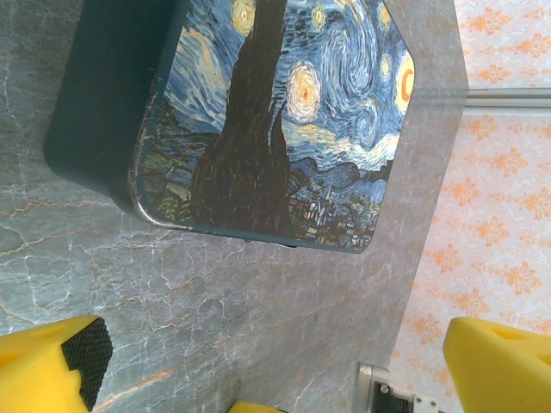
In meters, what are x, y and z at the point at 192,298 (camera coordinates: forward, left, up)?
(0.212, 0.049, -0.057)

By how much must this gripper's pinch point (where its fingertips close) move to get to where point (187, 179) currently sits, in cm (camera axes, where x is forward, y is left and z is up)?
(0.6, 2.6, 4.3)

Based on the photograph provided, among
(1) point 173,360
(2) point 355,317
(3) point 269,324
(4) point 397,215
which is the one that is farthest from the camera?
(4) point 397,215

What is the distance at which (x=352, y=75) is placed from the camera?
159 mm

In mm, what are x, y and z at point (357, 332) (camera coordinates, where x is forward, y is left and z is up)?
(457, -117, -170)

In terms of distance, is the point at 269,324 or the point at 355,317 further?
the point at 355,317

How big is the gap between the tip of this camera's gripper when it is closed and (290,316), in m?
0.227

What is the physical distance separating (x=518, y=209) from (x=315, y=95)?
65.8 cm

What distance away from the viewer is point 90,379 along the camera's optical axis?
8.6 centimetres

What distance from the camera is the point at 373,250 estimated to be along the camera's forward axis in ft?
1.436

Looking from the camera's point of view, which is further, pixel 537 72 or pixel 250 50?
pixel 537 72

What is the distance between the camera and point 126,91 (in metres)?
0.094

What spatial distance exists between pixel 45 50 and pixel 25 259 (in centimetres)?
8.3

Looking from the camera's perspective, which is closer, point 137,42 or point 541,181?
point 137,42

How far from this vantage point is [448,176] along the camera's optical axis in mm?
708

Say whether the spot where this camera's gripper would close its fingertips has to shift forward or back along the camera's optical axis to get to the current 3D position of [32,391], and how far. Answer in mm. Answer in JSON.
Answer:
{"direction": "back", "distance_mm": 27}

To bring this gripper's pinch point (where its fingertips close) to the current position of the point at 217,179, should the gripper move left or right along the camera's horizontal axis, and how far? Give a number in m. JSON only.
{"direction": "left", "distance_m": 0.018}

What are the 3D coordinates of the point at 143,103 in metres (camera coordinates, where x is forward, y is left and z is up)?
(0.087, 0.033, 0.027)

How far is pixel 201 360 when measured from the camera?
9.02 inches

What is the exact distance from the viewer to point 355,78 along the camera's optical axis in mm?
161

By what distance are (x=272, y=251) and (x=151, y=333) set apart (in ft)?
0.355

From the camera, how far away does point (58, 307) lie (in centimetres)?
15.1

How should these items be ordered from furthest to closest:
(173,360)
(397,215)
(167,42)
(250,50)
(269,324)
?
(397,215), (269,324), (173,360), (250,50), (167,42)

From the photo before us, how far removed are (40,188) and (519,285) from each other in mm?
718

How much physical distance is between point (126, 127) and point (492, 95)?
78.8 centimetres

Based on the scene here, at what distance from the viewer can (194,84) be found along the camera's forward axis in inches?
3.74

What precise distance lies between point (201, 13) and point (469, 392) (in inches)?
4.73
